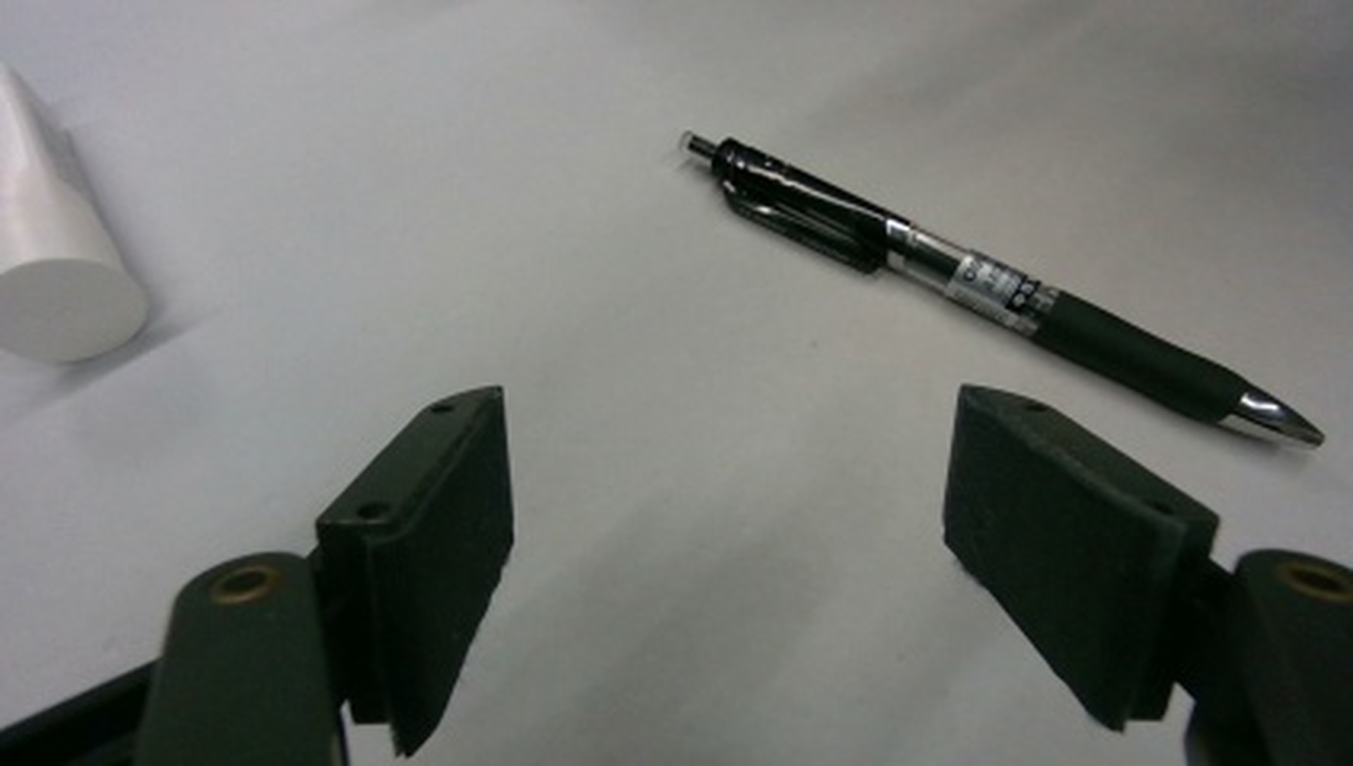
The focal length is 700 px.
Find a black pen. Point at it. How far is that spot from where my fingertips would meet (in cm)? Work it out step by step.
Where the fingertips would meet: pixel (735, 429), depth ≈ 11.4 cm
Black pen: pixel (777, 196), depth ≈ 16.8 cm
Ahead = object depth - fingertip depth = 16.8 - 11.4 = 5.4 cm
Right of the fingertips ≈ 1.5 cm
Down from the fingertips ≈ -5.3 cm
Distance = sqrt(ahead^2 + right^2 + down^2) = sqrt(5.4^2 + 1.5^2 + (-5.3)^2) = 7.7 cm
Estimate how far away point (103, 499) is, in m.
0.135
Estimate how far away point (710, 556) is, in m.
0.129
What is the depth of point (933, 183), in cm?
18.2
